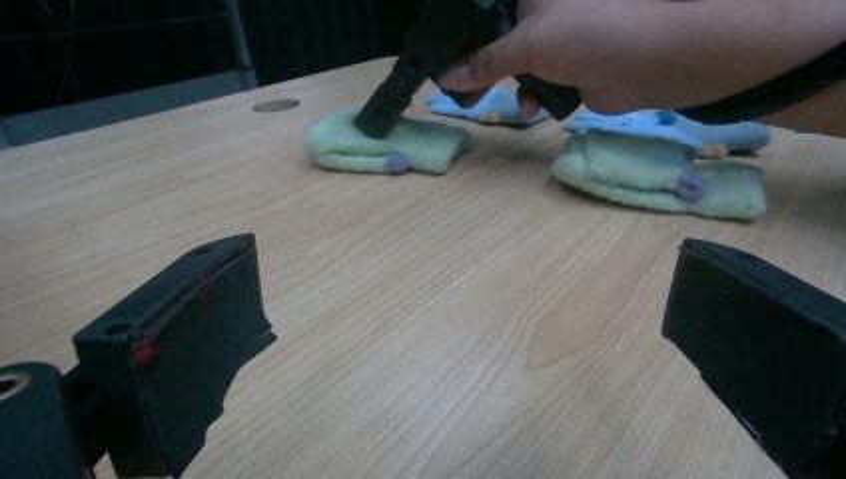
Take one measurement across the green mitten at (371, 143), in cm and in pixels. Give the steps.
Physical size ~ 10.6 cm
Endpoints: (309, 133), (454, 157)
Size in the image = sqrt((454 - 309)**2 + (157 - 133)**2) = 147 px
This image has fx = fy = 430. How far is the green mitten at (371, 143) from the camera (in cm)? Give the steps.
Depth = focal length * physical size / size in the image = 430 * 10.6 / 147 = 31.0 cm
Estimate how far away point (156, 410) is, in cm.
6.2
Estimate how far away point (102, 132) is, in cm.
41.3
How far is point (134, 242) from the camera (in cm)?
24.6
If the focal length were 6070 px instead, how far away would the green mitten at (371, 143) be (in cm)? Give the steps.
Depth = focal length * physical size / size in the image = 6070 * 10.6 / 147 = 437.7 cm
